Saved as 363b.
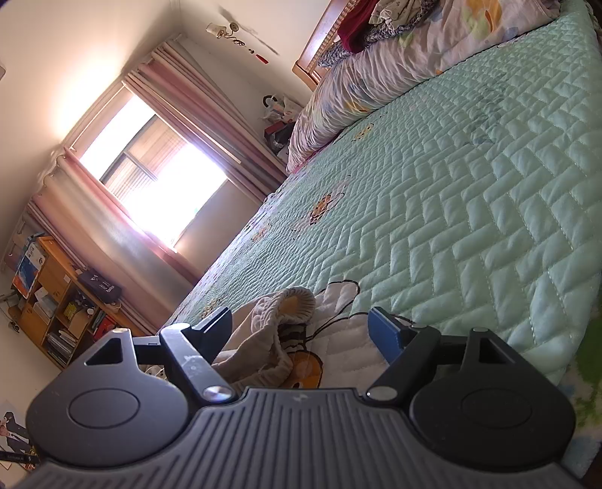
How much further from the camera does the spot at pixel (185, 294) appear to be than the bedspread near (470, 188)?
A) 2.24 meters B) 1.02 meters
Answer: A
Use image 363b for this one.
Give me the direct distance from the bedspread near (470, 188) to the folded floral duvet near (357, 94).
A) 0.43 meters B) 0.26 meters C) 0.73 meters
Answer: C
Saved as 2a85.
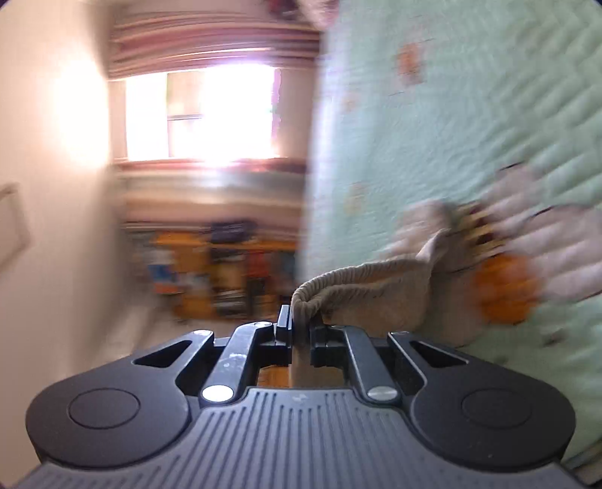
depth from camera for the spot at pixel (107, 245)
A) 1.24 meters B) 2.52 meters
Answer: B
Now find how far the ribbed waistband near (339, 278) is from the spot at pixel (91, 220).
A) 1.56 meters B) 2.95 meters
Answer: B
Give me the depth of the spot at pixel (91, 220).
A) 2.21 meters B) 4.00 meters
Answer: A
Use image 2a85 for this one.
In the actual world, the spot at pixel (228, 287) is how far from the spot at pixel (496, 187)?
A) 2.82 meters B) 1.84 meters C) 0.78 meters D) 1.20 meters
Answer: A
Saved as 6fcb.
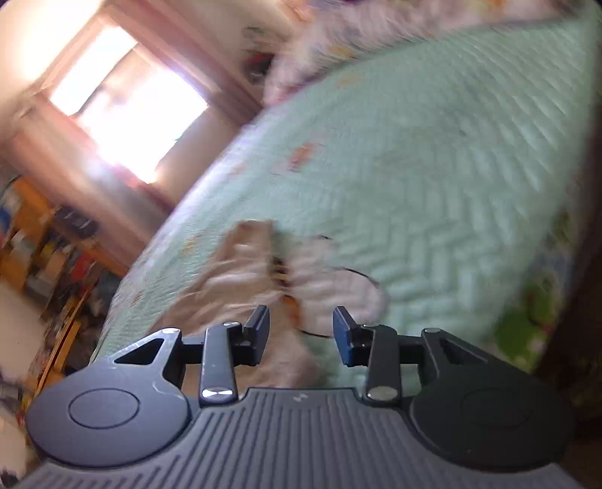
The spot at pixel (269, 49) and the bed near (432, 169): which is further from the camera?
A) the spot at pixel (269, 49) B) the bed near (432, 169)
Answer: A
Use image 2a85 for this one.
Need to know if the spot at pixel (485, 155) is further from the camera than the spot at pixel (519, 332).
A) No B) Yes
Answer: B
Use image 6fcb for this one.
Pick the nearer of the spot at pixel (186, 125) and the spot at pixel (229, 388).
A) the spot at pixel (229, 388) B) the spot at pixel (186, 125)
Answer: A
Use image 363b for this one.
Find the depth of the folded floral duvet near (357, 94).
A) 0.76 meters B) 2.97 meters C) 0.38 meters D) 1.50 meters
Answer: A
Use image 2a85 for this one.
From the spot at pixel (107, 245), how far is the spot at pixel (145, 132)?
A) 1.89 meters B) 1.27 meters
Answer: B
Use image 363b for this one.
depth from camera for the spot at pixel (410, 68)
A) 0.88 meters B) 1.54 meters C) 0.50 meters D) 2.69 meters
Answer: C
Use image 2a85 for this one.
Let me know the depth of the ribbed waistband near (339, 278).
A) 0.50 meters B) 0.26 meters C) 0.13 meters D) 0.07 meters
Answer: C
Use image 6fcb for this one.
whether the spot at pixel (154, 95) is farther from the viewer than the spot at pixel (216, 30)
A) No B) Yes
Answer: B
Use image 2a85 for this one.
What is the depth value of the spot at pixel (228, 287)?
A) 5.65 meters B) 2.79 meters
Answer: B
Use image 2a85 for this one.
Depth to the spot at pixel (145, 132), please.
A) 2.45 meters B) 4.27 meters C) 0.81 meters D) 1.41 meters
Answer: A
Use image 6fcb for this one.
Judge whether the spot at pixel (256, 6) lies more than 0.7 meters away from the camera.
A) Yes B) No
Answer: A
